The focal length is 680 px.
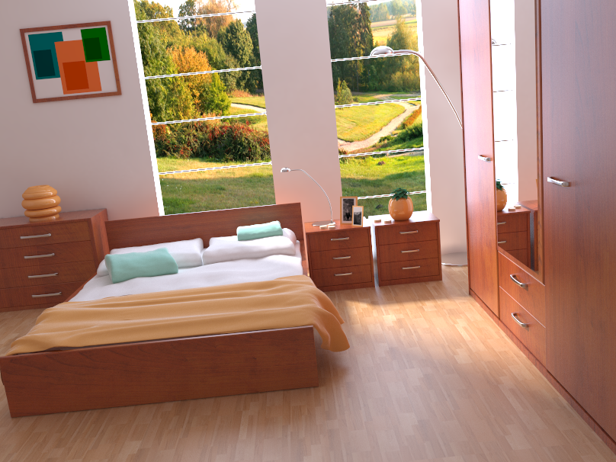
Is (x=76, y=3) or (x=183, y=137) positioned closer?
(x=76, y=3)

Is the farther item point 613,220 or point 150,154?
point 150,154

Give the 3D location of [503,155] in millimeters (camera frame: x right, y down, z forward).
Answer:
(952, -369, 3292)

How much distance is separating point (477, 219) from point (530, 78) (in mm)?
1210

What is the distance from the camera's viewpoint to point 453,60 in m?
5.02

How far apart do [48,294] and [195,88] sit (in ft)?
9.80

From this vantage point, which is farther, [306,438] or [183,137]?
[183,137]

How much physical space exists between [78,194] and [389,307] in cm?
255

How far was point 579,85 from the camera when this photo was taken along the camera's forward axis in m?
2.37

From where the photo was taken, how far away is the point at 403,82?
6.89m

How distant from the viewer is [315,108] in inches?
199

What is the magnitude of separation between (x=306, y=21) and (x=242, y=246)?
1734 millimetres

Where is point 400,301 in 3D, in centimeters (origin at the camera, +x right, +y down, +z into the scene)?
(59, 45, 425)

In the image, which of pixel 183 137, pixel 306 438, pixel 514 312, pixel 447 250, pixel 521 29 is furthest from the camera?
pixel 183 137

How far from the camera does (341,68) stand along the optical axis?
6.97 meters

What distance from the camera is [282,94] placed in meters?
5.03

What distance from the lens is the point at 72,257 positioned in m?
4.82

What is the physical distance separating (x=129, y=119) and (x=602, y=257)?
12.1ft

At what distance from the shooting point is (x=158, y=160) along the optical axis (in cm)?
708

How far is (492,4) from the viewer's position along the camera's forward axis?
327 centimetres

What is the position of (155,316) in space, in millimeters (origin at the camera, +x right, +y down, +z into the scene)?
(-753, 425, 3347)

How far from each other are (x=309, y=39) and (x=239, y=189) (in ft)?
8.51

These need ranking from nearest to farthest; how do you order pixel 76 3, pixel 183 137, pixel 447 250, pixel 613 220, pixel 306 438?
pixel 613 220 < pixel 306 438 < pixel 76 3 < pixel 447 250 < pixel 183 137
